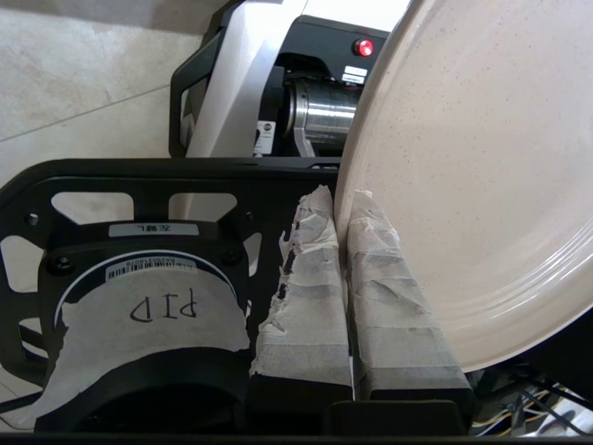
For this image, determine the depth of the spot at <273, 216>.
23.4 cm
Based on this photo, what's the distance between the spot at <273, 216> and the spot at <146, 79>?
70.7 cm
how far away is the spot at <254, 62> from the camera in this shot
61.7 cm
